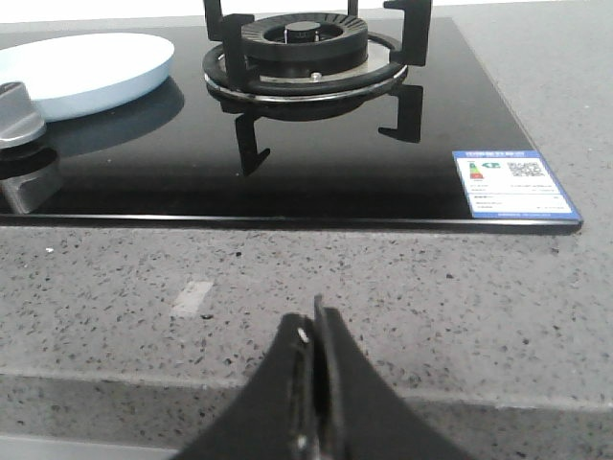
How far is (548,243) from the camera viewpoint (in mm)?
204

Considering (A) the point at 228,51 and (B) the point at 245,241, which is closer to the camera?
(B) the point at 245,241

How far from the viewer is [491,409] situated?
145mm

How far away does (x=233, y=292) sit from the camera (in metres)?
0.19

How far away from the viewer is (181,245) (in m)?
0.22

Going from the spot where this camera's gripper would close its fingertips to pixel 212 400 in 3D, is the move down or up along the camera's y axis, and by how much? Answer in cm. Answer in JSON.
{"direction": "down", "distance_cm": 2.7}

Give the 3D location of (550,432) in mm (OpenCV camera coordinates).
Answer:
(73, 65, 144)

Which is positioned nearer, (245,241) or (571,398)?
(571,398)

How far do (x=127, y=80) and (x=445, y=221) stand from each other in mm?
254

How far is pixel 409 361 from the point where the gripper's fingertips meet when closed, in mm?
55

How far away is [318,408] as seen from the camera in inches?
3.80

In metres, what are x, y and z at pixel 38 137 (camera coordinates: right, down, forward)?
(-0.169, -0.051, 0.294)

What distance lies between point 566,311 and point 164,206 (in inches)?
7.29

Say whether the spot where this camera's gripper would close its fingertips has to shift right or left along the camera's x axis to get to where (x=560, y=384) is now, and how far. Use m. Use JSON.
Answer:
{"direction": "right", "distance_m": 0.078}

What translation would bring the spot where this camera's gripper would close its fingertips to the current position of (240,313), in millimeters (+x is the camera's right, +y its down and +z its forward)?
(-27, 4, 64)

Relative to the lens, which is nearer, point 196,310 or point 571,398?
point 571,398

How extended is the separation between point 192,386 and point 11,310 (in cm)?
9.1

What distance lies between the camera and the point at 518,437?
14.5cm

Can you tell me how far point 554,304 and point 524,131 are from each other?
0.14m

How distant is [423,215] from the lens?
0.711 ft

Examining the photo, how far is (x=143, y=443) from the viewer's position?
162 millimetres

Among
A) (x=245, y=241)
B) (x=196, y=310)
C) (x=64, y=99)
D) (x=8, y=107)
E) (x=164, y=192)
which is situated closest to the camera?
(x=196, y=310)

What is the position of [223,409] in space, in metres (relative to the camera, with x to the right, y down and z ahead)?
(-0.028, 0.062, 0.154)

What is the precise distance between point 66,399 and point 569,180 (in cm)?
24.7

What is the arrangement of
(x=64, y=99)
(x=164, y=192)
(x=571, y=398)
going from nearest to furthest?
1. (x=571, y=398)
2. (x=164, y=192)
3. (x=64, y=99)

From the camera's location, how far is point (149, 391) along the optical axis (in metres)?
0.16

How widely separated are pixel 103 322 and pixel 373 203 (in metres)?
0.13
